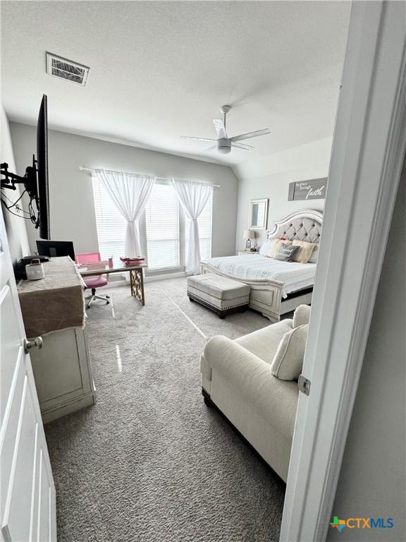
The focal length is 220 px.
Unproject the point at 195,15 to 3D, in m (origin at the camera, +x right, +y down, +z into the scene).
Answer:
(-0.05, -1.82, 1.54)

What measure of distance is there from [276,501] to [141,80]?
11.6ft

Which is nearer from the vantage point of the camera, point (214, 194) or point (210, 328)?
point (210, 328)

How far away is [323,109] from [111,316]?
159 inches

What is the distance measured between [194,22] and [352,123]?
6.20ft

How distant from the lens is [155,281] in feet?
16.6

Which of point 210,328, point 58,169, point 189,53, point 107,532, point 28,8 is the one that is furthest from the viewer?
point 58,169

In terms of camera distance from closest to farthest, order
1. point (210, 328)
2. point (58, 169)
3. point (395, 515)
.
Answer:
point (395, 515) < point (210, 328) < point (58, 169)

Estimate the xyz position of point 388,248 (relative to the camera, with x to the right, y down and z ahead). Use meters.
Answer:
(0.50, -0.06, 0.58)

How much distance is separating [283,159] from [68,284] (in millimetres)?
4607

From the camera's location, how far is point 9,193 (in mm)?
2627

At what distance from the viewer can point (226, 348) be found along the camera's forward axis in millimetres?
1415

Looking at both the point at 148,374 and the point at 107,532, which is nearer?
the point at 107,532

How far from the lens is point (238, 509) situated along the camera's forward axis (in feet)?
3.69

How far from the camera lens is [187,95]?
8.17 feet

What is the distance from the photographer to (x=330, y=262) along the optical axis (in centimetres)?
59

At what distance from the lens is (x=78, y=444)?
143 centimetres

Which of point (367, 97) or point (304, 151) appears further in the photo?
point (304, 151)

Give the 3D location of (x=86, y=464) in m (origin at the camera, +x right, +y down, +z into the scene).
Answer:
(-0.71, 1.18, 1.32)

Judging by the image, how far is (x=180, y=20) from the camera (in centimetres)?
158

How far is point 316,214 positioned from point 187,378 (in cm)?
380

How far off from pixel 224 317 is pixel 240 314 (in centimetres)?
31

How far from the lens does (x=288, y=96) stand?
2.50m
